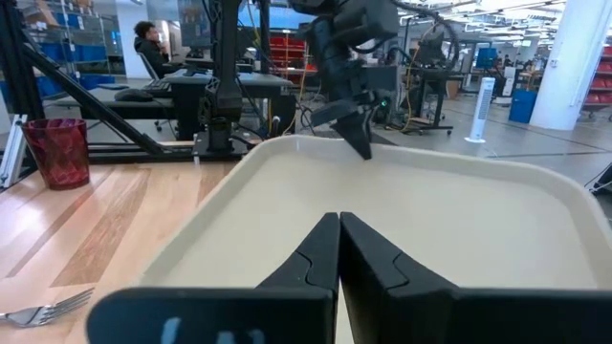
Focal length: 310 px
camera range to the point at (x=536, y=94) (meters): 5.18
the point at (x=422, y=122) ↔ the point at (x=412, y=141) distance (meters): 0.88
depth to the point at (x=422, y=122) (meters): 4.90
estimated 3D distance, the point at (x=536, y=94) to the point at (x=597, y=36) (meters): 1.03
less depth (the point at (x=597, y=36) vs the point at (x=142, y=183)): point at (x=142, y=183)
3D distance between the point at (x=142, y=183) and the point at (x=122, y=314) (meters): 0.65
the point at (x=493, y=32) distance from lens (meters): 5.19
